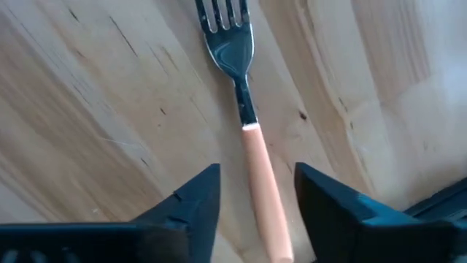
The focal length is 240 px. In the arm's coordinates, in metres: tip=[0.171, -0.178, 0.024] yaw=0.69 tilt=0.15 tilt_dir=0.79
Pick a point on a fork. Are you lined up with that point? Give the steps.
Fork: pixel (248, 139)
Going straight down, the gripper lands at: (246, 143)
Error right in the image ≈ 0.001 m
Error up in the image ≈ 0.003 m
Image right, in the arm's axes = (cos(yaw), sin(yaw)) = (cos(0.69), sin(0.69)) = (0.771, 0.637)
Image up, in the arm's axes = (-sin(yaw), cos(yaw)) = (-0.637, 0.771)
Move = error right × image right + error up × image up = 0.001 × (0.771, 0.637) + 0.003 × (-0.637, 0.771) = (-0.001, 0.003) m
New position = tip + move = (0.171, -0.178) + (-0.001, 0.003) = (0.170, -0.175) m
Length of the move = √((-0.001)² + 0.003²) = 0.003 m
Lined up (within 0.02 m)? 0.003 < 0.02, so yes
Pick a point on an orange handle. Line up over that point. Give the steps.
Orange handle: pixel (264, 197)
Going straight down, the gripper lands at: (246, 143)
Error right in the image ≈ 0.012 m
Error up in the image ≈ -0.037 m
Image right, in the arm's axes = (cos(yaw), sin(yaw)) = (cos(0.69), sin(0.69)) = (0.771, 0.637)
Image up, in the arm's axes = (-sin(yaw), cos(yaw)) = (-0.637, 0.771)
Move = error right × image right + error up × image up = 0.012 × (0.771, 0.637) + (-0.037) × (-0.637, 0.771) = (0.033, -0.021) m
New position = tip + move = (0.171, -0.178) + (0.033, -0.021) = (0.204, -0.199) m
Length of the move = √(0.033² + (-0.021)²) = 0.039 m
Lined up to begin with (within 0.02 m)? 0.039 ≥ 0.02, so no
